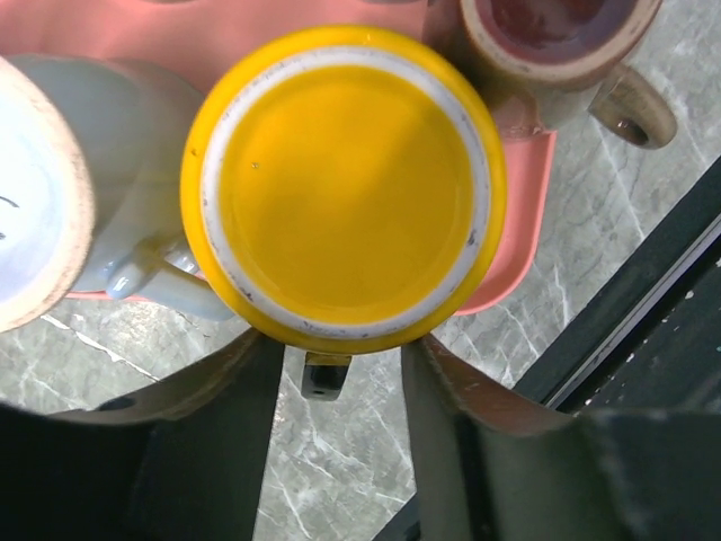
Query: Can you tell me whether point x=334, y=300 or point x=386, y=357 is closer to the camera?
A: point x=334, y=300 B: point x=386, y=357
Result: A
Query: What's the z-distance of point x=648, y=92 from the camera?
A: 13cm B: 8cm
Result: A
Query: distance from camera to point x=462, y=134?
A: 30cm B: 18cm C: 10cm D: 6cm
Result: C
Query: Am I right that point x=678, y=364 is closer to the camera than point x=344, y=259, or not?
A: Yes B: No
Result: B
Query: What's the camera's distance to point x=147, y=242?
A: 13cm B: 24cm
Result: A
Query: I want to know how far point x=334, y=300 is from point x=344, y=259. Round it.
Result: 1cm
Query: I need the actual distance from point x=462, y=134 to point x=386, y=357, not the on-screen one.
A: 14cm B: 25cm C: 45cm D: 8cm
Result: A
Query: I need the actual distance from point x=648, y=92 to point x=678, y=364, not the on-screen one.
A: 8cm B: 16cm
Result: B
